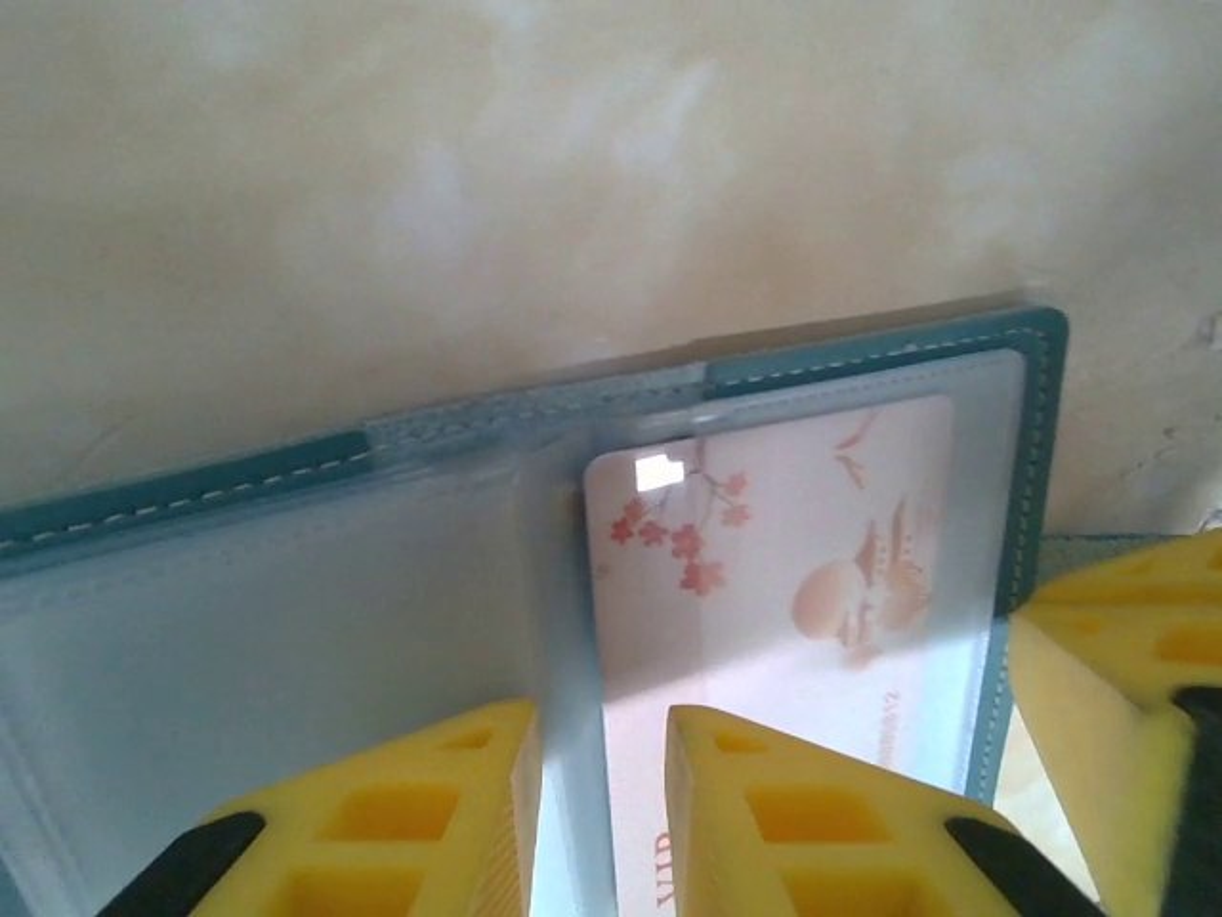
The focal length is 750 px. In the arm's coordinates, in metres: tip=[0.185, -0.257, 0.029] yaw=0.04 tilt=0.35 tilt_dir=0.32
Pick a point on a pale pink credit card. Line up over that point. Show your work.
Pale pink credit card: pixel (760, 554)
Going straight down, the gripper lands at: (581, 693)
Gap right in the picture ≈ 0.026 m
Gap up in the picture ≈ 0.017 m
Picture right, in the arm's axes = (cos(yaw), sin(yaw)) = (cos(0.04), sin(0.04)) = (0.999, 0.040)
Picture up, in the arm's axes = (-sin(yaw), cos(yaw)) = (-0.040, 0.999)
Move = gap right · picture right + gap up · picture up = 0.026 · (0.999, 0.040) + 0.017 · (-0.040, 0.999) = (0.025, 0.018) m
Goal = tip + move = (0.185, -0.257) + (0.025, 0.018) = (0.210, -0.239) m
Length of the move = √(0.025² + 0.018²) = 0.031 m
Lined up to begin with (within 0.02 m)? 0.031 ≥ 0.02, so no
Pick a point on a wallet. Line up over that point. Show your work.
Wallet: pixel (222, 629)
Going straight down, the gripper lands at: (581, 693)
Gap right in the picture ≈ -0.042 m
Gap up in the picture ≈ 0.017 m
Picture right, in the arm's axes = (cos(yaw), sin(yaw)) = (cos(0.04), sin(0.04)) = (0.999, 0.040)
Picture up, in the arm's axes = (-sin(yaw), cos(yaw)) = (-0.040, 0.999)
Move = gap right · picture right + gap up · picture up = -0.042 · (0.999, 0.040) + 0.017 · (-0.040, 0.999) = (-0.043, 0.015) m
Goal = tip + move = (0.185, -0.257) + (-0.043, 0.015) = (0.142, -0.242) m
Length of the move = √((-0.043)² + 0.015²) = 0.046 m
Lined up to begin with (within 0.02 m)? 0.046 ≥ 0.02, so no
